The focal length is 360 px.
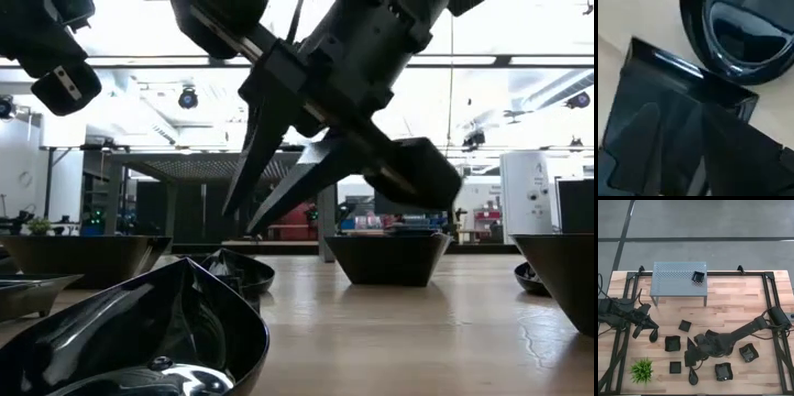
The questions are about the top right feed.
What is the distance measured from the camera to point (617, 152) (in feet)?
0.238

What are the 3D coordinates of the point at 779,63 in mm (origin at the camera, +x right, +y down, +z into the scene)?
(29, -12, 128)

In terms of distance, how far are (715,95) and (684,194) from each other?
43mm

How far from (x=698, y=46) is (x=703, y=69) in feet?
0.045

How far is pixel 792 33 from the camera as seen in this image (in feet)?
0.404

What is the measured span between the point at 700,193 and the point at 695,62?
5.4 cm

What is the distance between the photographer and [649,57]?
153 mm

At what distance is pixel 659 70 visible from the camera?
0.485 ft

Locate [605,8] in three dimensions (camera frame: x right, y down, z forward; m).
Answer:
(-0.043, -0.042, 0.162)

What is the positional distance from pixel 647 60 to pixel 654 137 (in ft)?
0.245

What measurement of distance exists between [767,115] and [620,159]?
0.272 feet

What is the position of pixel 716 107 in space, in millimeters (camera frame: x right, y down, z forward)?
(6, 3, 104)

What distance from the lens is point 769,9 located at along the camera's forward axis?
0.407ft

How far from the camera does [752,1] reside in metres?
0.126

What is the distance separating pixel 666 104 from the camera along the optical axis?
0.144 meters

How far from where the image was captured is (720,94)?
14.2cm

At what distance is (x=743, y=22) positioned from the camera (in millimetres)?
129

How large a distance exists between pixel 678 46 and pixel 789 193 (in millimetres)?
99
